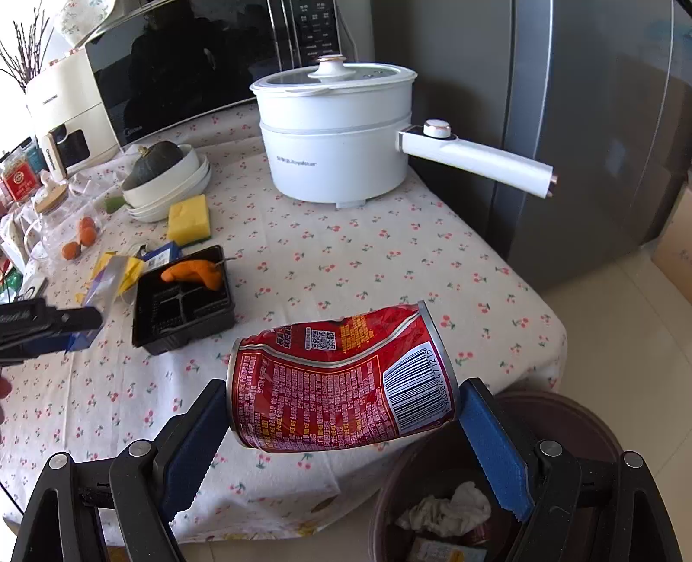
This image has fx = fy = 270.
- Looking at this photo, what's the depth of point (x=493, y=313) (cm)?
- 28.7cm
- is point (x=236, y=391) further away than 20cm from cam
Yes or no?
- no
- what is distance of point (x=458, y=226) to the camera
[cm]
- 38.4cm
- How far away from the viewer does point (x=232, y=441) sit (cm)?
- 22.4cm
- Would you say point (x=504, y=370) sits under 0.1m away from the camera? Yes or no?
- no
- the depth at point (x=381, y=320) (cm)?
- 11.9cm
